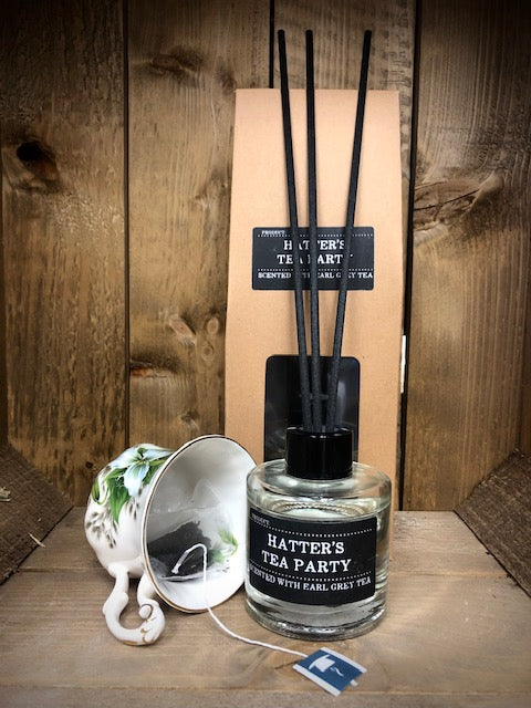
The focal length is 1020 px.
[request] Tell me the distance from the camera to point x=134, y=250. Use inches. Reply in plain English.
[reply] Its depth is about 23.3 inches.
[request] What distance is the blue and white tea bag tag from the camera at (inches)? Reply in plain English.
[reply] It's about 16.4 inches away.
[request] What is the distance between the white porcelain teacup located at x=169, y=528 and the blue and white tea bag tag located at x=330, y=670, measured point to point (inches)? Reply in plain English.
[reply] Approximately 4.8 inches.
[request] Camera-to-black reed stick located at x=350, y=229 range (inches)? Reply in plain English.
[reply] 20.2 inches from the camera.
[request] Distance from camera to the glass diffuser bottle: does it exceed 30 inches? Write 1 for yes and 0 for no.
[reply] 0
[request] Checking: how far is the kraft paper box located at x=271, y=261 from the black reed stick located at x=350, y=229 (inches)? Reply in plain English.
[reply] My estimate is 1.8 inches.
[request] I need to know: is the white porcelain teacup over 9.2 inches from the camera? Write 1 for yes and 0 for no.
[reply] 1
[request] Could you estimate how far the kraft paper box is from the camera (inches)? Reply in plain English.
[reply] Estimated at 21.0 inches.
